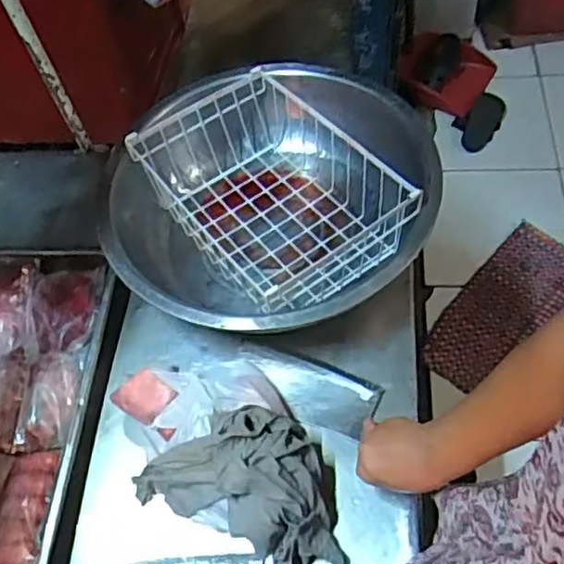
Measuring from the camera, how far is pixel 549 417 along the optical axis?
0.522 meters

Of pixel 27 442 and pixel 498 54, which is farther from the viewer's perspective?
pixel 498 54

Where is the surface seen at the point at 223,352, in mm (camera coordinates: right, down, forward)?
(-78, 93, 848)

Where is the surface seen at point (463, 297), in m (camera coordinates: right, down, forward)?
(0.444, 0.037, 1.554)

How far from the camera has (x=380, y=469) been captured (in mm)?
671

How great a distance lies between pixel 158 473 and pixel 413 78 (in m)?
1.502

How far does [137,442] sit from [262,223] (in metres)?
0.358

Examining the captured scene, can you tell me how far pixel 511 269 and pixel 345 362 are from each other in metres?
0.916

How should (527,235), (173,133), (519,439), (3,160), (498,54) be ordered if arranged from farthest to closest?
1. (498,54)
2. (527,235)
3. (3,160)
4. (173,133)
5. (519,439)

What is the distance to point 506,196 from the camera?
1.741 metres

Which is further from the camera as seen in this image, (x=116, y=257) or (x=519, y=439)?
(x=116, y=257)

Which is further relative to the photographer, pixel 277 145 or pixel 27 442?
pixel 277 145

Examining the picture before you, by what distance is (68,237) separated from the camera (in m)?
0.937

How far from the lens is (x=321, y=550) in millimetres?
702

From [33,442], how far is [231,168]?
483 millimetres

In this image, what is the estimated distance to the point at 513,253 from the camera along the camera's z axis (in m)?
1.604

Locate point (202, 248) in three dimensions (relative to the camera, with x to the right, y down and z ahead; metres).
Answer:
(-0.115, -0.049, 0.920)

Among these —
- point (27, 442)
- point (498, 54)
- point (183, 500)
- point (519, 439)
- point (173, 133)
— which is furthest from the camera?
point (498, 54)

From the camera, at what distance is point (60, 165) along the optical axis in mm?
1042

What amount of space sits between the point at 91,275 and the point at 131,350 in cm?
13.6

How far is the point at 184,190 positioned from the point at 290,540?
1.767 ft

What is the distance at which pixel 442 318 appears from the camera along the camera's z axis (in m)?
1.528

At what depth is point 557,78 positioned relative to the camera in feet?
6.379
